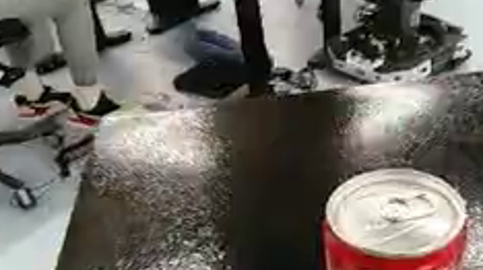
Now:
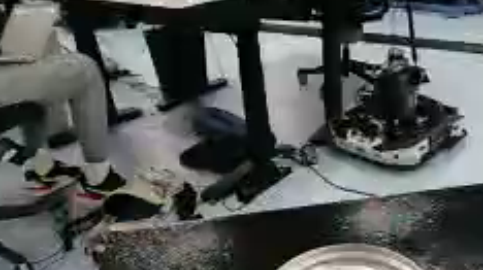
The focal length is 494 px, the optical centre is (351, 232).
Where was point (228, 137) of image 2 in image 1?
[222, 60]
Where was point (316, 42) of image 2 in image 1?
out of view
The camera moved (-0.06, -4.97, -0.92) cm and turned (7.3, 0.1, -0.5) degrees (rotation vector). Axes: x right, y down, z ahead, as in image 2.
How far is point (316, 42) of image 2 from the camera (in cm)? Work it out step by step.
Same point in image 1: out of view, so can't triangulate
Depth ≈ 447.1 cm
